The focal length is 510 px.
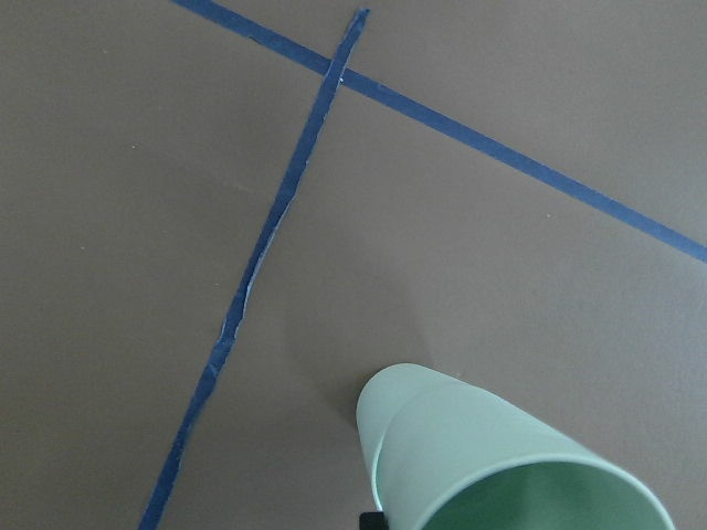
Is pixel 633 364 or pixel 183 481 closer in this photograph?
pixel 183 481

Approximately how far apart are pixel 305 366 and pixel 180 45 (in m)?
0.188

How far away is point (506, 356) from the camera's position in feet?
1.053

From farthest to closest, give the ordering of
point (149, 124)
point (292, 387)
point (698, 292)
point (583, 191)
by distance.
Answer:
point (698, 292), point (583, 191), point (292, 387), point (149, 124)

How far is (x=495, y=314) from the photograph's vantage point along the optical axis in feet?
1.042

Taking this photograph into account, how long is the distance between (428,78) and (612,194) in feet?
0.460

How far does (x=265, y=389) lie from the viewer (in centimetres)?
29.3

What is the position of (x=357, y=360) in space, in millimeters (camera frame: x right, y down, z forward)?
(2, 55, 303)

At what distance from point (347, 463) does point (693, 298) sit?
0.834 ft

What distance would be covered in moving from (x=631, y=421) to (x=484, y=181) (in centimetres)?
19.1

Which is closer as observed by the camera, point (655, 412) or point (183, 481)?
point (183, 481)

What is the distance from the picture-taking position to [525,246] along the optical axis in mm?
318

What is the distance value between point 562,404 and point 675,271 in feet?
0.385

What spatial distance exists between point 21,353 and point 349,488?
0.196 metres

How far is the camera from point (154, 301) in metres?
0.278

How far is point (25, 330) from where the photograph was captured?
26.7cm

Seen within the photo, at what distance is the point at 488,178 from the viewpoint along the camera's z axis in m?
0.310

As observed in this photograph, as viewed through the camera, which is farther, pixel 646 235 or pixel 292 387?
pixel 646 235

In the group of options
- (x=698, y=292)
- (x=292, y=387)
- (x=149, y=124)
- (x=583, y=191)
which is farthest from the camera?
(x=698, y=292)

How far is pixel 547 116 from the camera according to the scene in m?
0.315

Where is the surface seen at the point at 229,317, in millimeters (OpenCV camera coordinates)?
(-69, 28, 286)

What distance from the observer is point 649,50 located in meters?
0.325

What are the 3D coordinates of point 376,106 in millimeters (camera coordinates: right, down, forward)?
(13, -92, 294)
